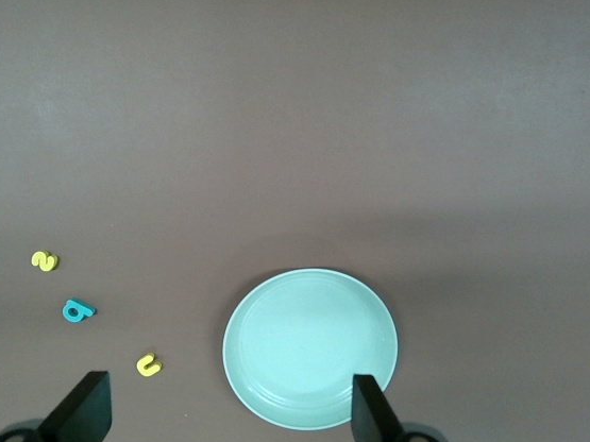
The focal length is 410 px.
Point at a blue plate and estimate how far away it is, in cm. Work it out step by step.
Location: (313, 327)
Edge pixels: (246, 404), (371, 291)
Size in the image = √((371 - 246)² + (404 - 291)²) = 169 px
True size ≈ 19.7 cm
Depth = focal length × true size / size in the image = 410 × 19.7 / 169 = 47.8 cm
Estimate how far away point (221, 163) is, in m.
0.45
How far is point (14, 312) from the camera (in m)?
0.48
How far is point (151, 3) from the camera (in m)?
0.41
